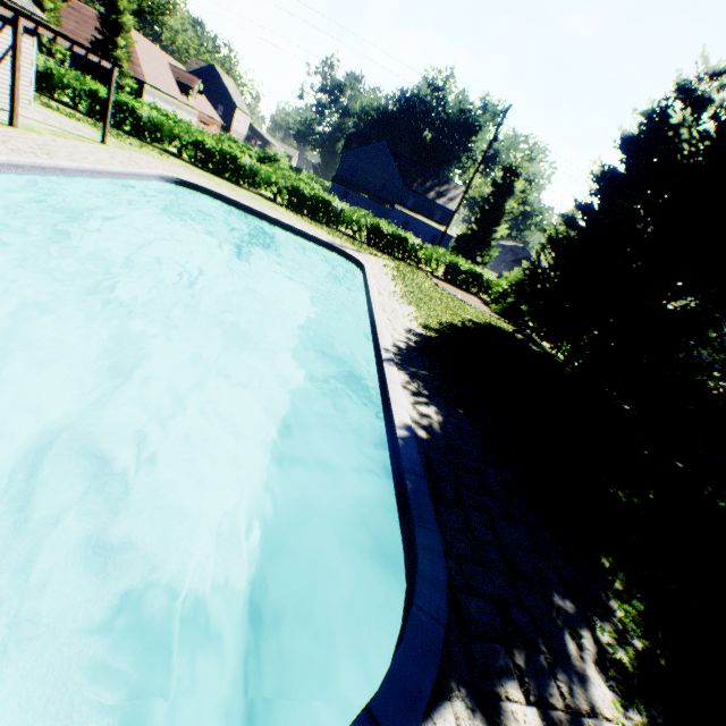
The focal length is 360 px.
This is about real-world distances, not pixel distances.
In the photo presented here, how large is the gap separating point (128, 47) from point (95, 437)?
157 feet

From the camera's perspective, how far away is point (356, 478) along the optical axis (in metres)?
6.64

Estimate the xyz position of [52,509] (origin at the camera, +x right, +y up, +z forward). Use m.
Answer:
(-3.89, -1.84, 4.55)

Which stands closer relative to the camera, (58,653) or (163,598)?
(58,653)

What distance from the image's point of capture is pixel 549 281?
1603 cm

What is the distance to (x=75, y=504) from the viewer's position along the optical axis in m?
4.73

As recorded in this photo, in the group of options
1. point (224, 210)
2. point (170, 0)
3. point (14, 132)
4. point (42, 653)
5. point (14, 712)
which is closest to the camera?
point (14, 712)

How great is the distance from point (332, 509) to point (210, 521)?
2128 mm

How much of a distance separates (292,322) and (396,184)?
51235 mm

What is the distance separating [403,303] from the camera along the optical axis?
1381 centimetres

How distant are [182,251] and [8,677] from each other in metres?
17.3

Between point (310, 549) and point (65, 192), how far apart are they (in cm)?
1263

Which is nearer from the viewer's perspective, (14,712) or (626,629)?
(14,712)

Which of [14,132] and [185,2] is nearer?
[14,132]

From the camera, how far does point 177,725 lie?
3.35m

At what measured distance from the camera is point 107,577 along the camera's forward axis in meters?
4.15

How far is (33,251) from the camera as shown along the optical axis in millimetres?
10625

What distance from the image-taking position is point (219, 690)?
3.69 meters

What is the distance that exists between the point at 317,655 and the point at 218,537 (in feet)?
6.55

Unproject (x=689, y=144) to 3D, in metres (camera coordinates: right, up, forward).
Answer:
(10.09, 6.76, 11.23)

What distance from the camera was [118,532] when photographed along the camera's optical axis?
4.64m

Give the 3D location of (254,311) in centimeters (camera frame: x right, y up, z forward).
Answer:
(-424, 202, 1420)

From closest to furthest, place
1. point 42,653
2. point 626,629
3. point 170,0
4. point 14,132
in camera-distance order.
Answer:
point 42,653
point 626,629
point 14,132
point 170,0
